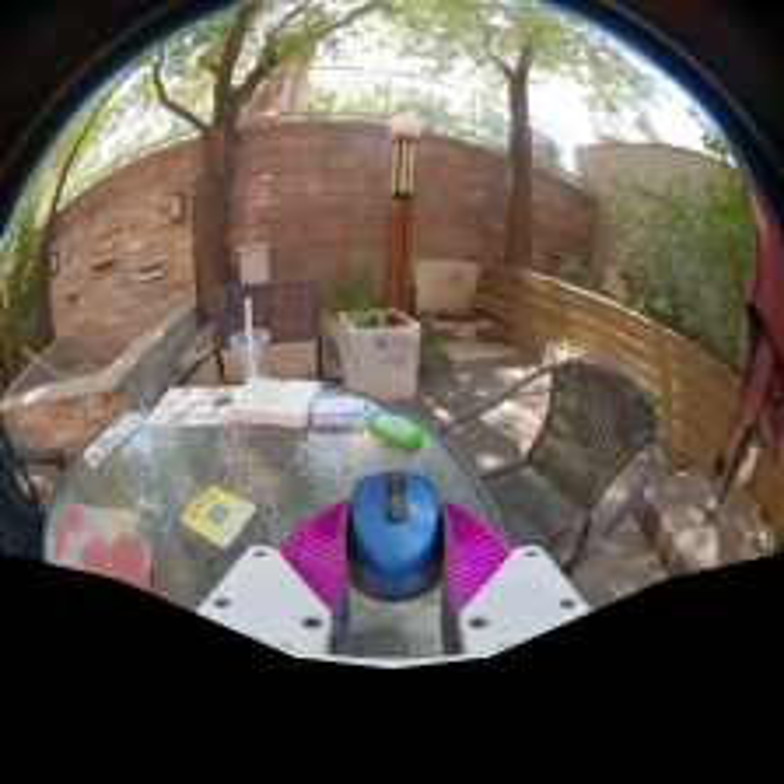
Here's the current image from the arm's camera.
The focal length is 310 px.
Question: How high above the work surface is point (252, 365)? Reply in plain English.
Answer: It's 5.0 cm up.

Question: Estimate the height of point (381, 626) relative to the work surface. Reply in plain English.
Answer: It's 0.0 cm up.

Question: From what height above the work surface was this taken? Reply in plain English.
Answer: The camera is at 32.0 cm.

